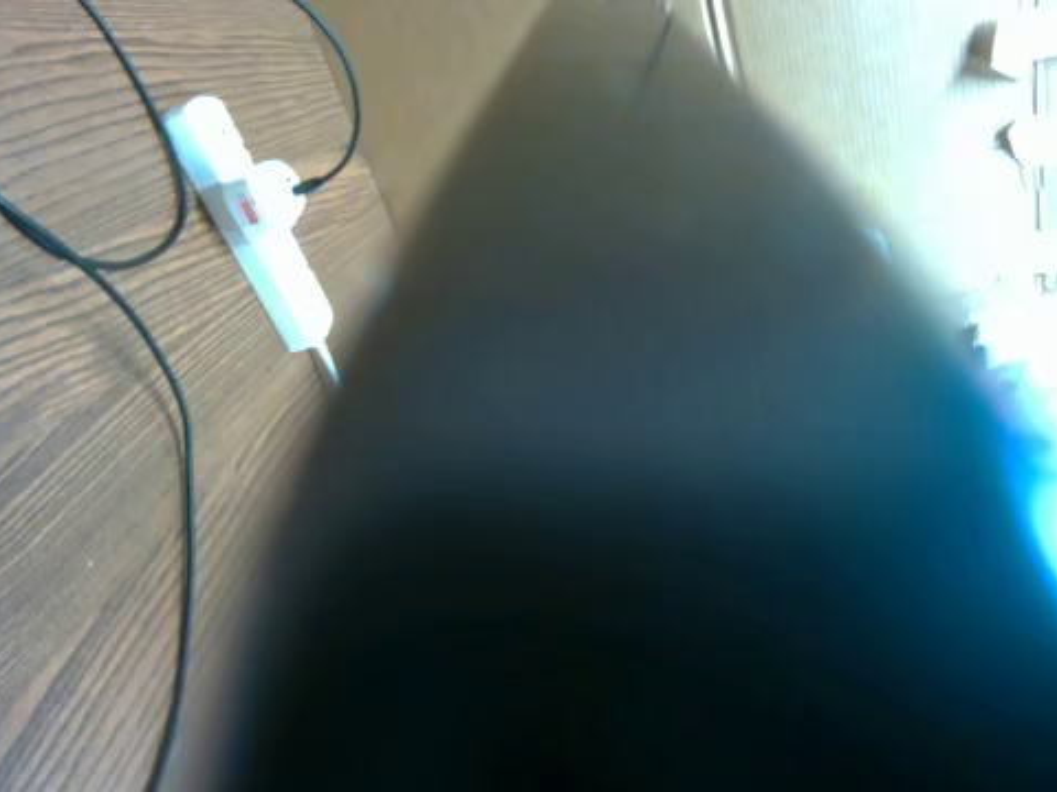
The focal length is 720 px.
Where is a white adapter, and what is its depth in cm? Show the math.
Pixel: (254, 201)
Opposite edges: (196, 97), (330, 327)
Size in the image = sqrt((330 - 196)^2 + (327 - 97)^2) = 266 px
True size ≈ 20.3 cm
Depth = focal length * true size / size in the image = 720 * 20.3 / 266 = 54.9 cm
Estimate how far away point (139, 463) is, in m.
0.42
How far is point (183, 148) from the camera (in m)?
0.52
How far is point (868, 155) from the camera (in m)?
0.82
